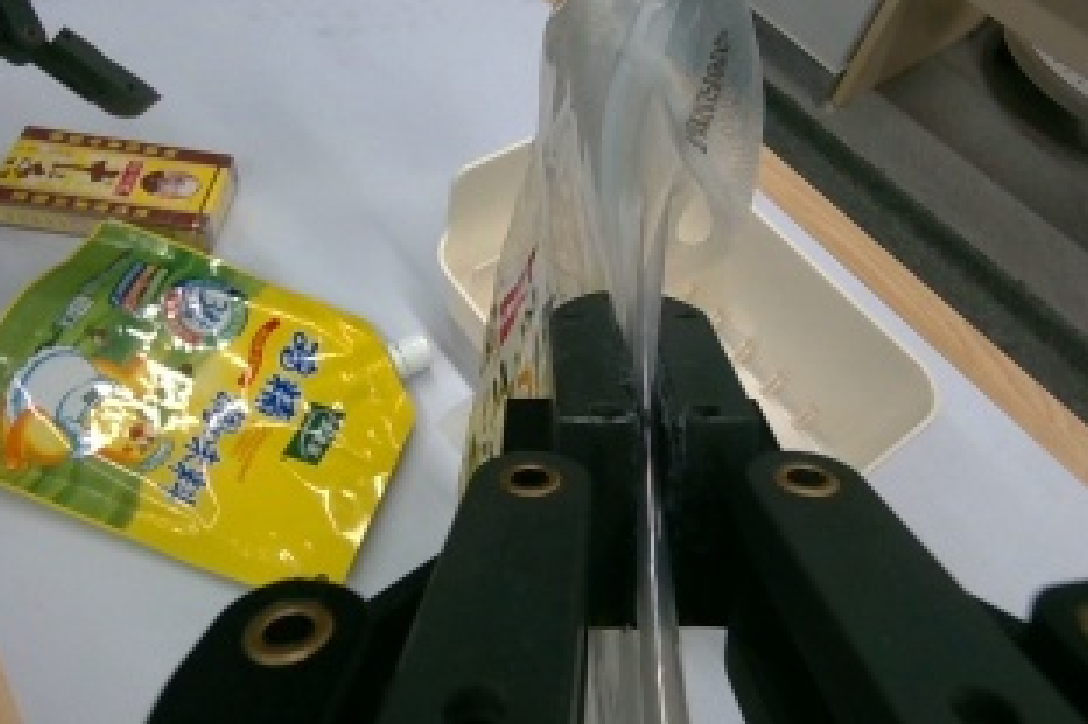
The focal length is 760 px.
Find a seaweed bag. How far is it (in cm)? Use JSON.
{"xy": [183, 403], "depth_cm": 37.1}
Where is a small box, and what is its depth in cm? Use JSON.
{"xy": [75, 180], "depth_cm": 42.5}
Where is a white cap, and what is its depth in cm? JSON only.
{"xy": [411, 351], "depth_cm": 39.7}
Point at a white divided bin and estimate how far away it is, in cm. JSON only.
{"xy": [830, 375], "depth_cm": 40.2}
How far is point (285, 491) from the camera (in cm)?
35.8
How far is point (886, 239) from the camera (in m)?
1.400
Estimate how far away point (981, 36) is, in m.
1.839
